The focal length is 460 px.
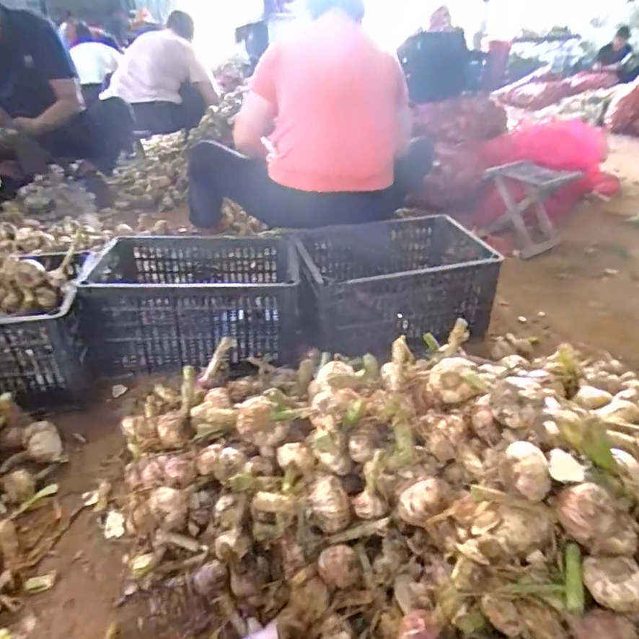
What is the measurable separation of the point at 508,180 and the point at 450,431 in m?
1.363

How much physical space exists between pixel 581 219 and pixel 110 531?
81.54 inches

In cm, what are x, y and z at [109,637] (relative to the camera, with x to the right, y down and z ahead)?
(-26.7, 40.3, 58.5)

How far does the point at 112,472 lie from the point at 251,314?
39.6 cm

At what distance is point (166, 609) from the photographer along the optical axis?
0.626m

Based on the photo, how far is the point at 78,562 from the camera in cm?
67.0

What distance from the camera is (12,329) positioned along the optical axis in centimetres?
86.8

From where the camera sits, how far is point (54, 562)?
0.680m

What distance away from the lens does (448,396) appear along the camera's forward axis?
23.85 inches

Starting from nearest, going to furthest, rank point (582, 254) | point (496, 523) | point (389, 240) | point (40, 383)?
point (496, 523), point (40, 383), point (389, 240), point (582, 254)

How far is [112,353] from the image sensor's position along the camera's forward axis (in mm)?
972

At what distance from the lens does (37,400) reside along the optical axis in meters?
0.925

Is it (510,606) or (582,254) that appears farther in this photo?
(582,254)

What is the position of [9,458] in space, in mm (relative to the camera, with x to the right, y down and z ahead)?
(-556, 249, 826)

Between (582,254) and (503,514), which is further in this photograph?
(582,254)

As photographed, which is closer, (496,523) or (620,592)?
(620,592)

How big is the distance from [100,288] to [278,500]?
1.926 feet

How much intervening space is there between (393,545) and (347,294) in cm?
59.8

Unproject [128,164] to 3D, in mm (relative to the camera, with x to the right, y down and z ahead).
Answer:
(-1000, -808, 2407)

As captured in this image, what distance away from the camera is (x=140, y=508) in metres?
0.699

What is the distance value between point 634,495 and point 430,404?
0.839ft

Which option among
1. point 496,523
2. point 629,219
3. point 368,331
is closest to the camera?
point 496,523

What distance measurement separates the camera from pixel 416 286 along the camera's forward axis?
41.29 inches
